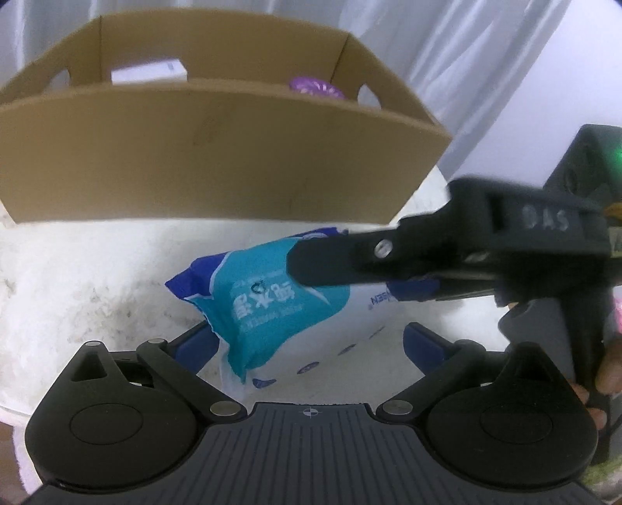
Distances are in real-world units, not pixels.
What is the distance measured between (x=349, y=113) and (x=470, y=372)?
0.533 feet

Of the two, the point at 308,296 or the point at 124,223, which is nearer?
the point at 308,296

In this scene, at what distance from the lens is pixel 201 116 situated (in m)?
0.150

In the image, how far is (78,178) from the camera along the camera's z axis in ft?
0.506

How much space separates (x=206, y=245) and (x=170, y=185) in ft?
0.178

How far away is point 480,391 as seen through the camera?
0.063 meters

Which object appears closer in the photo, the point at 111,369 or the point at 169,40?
the point at 111,369

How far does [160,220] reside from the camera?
0.216 metres

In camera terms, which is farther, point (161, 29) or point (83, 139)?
point (161, 29)

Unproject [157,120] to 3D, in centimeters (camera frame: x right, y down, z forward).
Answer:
(-9.6, -8.3, 14.3)

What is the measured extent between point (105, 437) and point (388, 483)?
2.32 inches

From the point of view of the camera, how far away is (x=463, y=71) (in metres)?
0.537

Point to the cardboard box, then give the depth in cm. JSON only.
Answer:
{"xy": [218, 155], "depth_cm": 18.0}

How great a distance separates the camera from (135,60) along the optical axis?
10.90 inches

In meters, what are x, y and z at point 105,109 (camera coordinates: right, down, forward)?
(-0.124, -0.088, 0.122)

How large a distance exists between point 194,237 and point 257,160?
0.264ft

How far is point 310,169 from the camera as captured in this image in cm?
21.1

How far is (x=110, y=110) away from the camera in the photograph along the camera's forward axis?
0.124 meters
